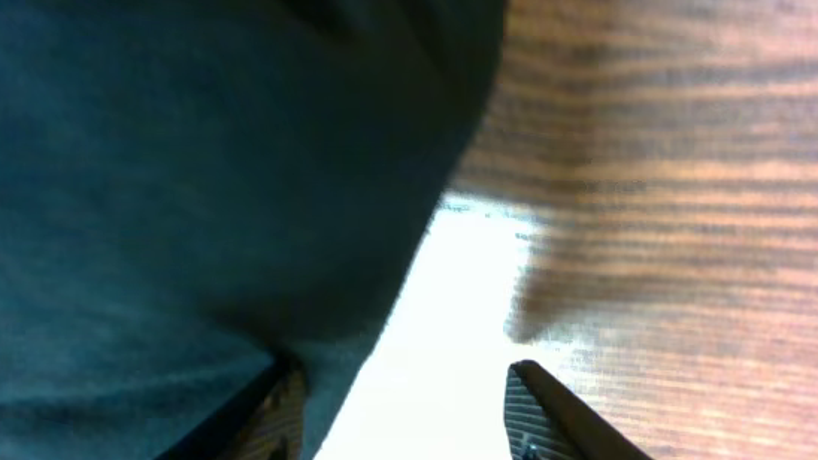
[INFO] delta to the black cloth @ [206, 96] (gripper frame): 0.033 m to the left, 0.054 m up and 0.010 m forward
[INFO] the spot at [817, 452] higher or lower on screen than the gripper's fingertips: lower
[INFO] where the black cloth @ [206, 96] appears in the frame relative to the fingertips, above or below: above
